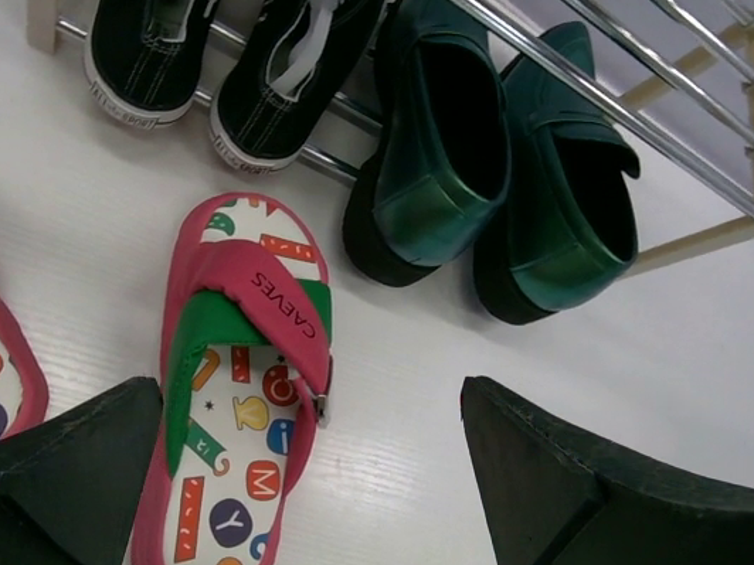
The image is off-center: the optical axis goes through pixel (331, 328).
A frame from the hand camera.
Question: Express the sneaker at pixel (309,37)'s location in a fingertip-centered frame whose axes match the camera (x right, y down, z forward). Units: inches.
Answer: (-0.3, -7.4, 6.9)

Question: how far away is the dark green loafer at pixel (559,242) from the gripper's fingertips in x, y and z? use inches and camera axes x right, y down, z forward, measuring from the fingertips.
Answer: (6.4, -2.9, 9.0)

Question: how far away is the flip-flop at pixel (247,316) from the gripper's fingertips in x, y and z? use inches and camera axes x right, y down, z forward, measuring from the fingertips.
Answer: (-1.5, -0.9, 5.5)

